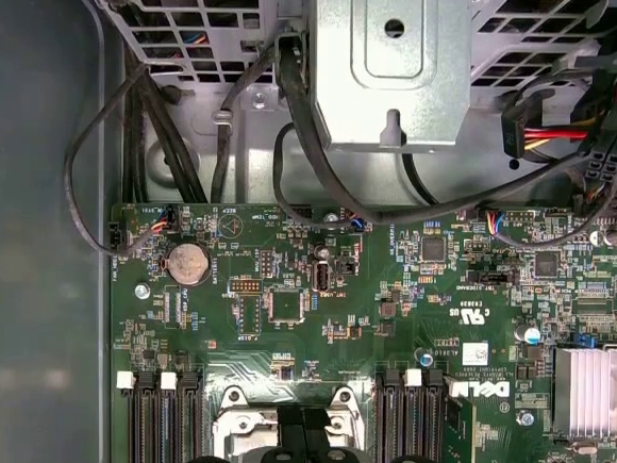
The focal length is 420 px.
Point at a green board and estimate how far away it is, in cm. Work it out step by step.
Location: (402, 293)
Endpoints: (111, 304), (553, 364)
Size in pixels = √((553 - 111)² + (364 - 304)²) = 446 px
True size ≈ 22.7 cm
Distance = focal length × true size / size in pixels = 420 × 22.7 / 446 = 21.4 cm
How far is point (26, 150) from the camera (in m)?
0.14
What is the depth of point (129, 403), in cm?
20.6
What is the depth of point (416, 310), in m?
0.21
